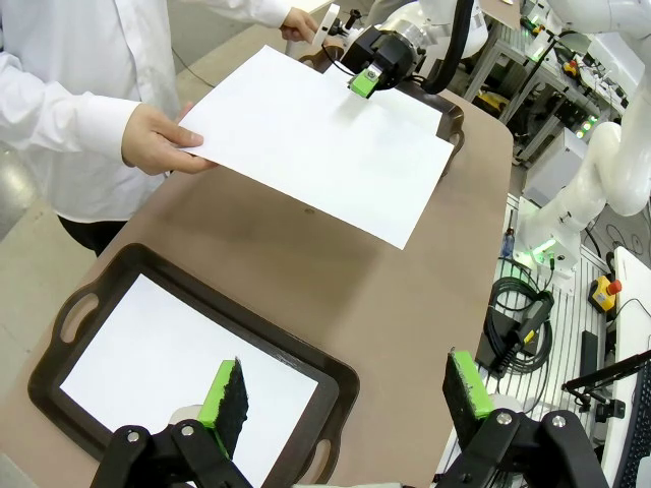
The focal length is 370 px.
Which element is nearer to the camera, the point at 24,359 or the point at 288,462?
the point at 288,462

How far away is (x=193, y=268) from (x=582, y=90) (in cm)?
240.6

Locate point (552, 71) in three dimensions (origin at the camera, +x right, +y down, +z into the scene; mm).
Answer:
(1352, -1046, 1696)

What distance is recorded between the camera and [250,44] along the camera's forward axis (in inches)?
91.50

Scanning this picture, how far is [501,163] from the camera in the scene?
82.4 cm

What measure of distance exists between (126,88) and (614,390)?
1237 millimetres

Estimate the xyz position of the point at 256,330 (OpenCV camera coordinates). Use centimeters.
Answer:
(-9.2, 11.3, 49.1)

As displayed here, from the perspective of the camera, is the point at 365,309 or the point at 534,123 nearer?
the point at 365,309

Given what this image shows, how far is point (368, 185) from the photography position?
44.6 centimetres

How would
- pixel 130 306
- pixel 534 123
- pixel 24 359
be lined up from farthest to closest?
pixel 534 123 > pixel 24 359 > pixel 130 306

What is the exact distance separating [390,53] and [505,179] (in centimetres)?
50.1

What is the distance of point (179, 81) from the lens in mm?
1998

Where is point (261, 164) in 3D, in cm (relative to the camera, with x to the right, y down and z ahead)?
(-7.3, -10.0, 42.2)

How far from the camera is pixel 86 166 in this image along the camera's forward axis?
1.676 feet

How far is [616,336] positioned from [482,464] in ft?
3.386

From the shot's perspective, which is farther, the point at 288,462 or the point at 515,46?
the point at 515,46

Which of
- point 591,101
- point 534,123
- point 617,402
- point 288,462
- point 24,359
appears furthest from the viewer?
point 534,123

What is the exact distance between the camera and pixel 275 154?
430 mm

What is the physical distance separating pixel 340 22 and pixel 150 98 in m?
0.328

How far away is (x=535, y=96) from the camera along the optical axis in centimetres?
213.7

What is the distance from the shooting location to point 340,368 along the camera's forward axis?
481 mm

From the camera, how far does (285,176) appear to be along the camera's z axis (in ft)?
1.389

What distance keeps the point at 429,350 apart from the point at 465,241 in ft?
0.774
